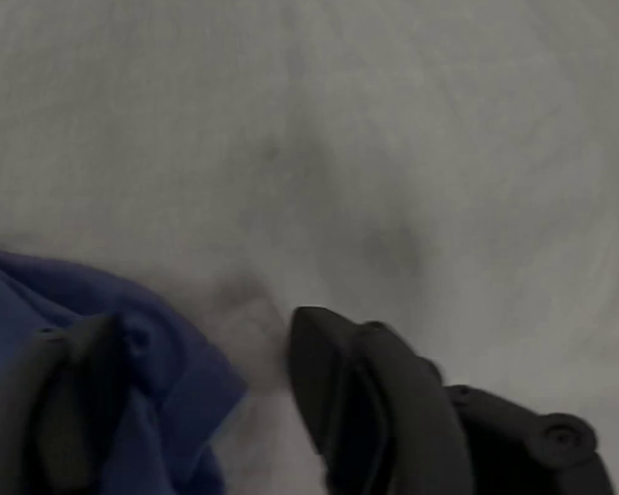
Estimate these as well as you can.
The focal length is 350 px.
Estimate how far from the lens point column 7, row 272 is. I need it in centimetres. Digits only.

11.2

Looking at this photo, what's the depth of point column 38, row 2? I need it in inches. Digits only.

6.1

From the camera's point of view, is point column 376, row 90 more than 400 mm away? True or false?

False.

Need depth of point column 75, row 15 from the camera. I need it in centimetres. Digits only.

15.4

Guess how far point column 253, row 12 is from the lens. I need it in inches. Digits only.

6.7

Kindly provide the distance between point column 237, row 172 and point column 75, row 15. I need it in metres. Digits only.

0.165

